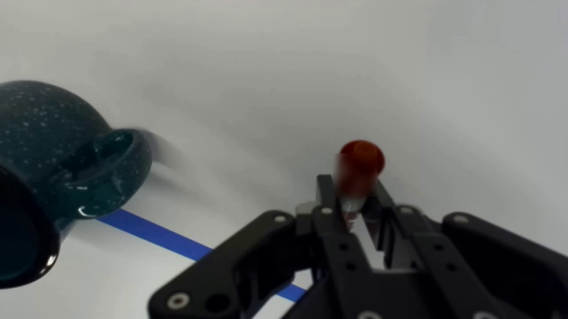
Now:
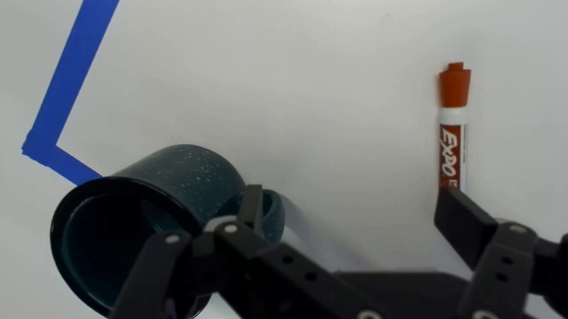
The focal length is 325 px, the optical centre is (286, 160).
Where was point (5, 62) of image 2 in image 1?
out of view
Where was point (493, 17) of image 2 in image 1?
out of view
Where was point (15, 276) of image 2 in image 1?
out of view
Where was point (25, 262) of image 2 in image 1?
out of view
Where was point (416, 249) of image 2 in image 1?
[297, 179]
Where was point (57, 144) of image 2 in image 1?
out of view
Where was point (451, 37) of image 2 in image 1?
out of view
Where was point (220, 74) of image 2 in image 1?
out of view
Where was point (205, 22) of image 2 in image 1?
out of view
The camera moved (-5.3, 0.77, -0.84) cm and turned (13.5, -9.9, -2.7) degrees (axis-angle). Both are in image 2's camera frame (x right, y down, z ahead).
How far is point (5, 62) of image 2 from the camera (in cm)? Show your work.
In image 1: out of view, so can't triangulate
Depth ≈ 26.8 cm
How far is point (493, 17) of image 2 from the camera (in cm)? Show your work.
In image 1: out of view, so can't triangulate
Depth ≈ 20.9 cm
